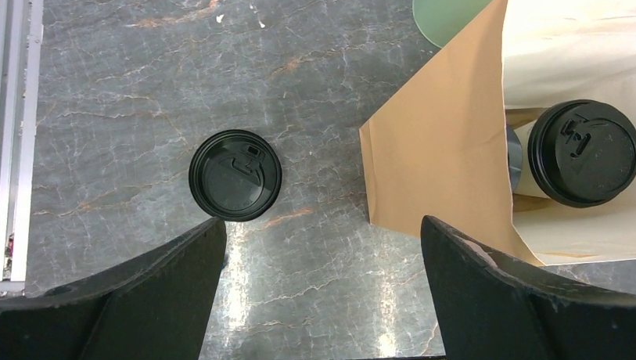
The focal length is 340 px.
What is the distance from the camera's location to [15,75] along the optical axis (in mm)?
362

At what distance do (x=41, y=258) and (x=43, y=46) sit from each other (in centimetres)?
22.4

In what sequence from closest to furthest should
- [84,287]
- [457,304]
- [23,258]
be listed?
[84,287], [457,304], [23,258]

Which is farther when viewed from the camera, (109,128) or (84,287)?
(109,128)

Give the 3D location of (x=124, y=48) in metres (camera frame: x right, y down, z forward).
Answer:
(-0.211, -0.144, 0.373)

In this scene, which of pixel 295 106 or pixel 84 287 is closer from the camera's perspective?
pixel 84 287

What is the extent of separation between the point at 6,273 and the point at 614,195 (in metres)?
0.572

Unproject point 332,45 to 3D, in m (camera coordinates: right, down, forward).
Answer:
(0.017, -0.157, 0.395)

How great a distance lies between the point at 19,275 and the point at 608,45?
0.533m

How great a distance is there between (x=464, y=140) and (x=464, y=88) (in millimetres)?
23

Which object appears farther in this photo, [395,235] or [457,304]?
[395,235]

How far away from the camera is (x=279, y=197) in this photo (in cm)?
37.7

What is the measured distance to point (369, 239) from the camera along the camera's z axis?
1.258 feet

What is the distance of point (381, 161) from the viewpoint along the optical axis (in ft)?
0.985

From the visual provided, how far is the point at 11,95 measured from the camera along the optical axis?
0.361 meters

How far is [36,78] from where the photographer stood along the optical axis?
36.3 cm

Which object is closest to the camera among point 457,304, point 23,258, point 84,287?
point 84,287

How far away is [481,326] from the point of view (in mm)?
90

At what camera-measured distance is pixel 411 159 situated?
221 millimetres

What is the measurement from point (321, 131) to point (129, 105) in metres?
0.211

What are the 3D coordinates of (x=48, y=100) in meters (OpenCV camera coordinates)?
(-0.285, -0.084, 0.362)

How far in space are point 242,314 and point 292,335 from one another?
0.195 feet

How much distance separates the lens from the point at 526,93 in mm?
298
